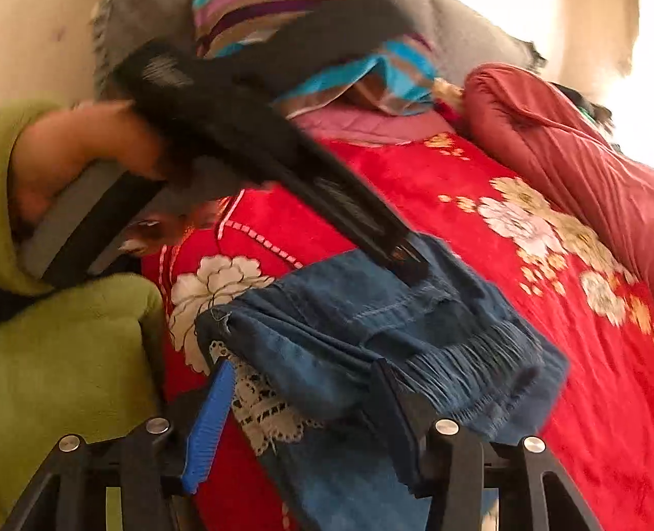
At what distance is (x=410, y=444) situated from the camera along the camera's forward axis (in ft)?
0.23

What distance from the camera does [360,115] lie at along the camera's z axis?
62.8 centimetres

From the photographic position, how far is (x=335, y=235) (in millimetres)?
308

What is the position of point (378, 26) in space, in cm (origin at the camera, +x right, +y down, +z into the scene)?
(2.3, -9.7, 9.9)

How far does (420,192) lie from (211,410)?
1.347 ft

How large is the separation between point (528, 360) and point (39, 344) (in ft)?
0.90

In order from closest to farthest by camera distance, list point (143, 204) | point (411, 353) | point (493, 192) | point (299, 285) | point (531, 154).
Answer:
point (143, 204), point (411, 353), point (299, 285), point (493, 192), point (531, 154)

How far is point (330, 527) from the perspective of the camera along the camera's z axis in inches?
4.27

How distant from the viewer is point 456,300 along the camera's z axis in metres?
0.19

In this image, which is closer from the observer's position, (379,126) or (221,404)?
(221,404)

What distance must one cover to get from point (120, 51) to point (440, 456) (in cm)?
88.2

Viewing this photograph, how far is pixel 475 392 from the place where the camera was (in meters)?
0.14

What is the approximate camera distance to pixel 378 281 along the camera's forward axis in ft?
0.65

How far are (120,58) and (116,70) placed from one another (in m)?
0.75

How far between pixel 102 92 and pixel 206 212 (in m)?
0.76

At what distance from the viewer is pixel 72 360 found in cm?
12.5

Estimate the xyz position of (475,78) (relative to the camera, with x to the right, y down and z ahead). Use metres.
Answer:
(0.427, -0.532, 0.699)

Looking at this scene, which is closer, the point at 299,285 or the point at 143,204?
the point at 143,204

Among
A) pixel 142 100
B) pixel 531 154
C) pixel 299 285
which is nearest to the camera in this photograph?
pixel 142 100

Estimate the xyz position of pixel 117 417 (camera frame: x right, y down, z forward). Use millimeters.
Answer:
(-111, 81, 126)

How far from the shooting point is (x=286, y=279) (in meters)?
0.19

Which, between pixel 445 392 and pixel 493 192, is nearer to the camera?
pixel 445 392

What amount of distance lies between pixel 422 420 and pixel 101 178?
5.83 inches
